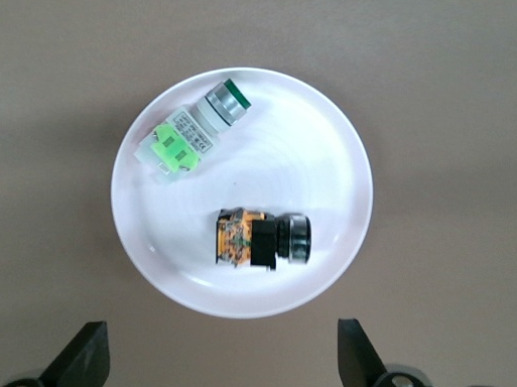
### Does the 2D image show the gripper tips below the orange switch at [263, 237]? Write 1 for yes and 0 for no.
1

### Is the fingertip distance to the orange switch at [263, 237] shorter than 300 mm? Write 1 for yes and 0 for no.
1

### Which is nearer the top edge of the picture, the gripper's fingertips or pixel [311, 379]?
the gripper's fingertips

